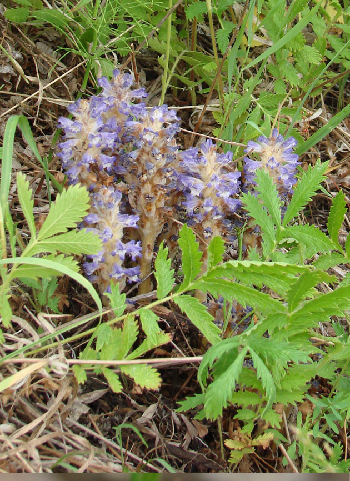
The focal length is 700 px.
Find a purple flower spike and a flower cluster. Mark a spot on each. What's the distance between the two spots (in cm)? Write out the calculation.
Purple flower spike: pixel (110, 239), depth ≈ 49.6 cm
Flower cluster: pixel (153, 178), depth ≈ 53.3 cm
Difference in the image plane ≈ 5.5 cm
Depth difference = 53.3 − 49.6 = 3.7 cm
Straight-line distance = √(difference in the image plane² + depth difference²) = √(5.5² + 3.7²) = 6.6 cm
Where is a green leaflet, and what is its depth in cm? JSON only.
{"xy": [259, 274], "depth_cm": 44.8}
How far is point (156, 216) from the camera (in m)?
0.544
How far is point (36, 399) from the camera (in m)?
0.489
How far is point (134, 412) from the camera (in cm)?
51.7
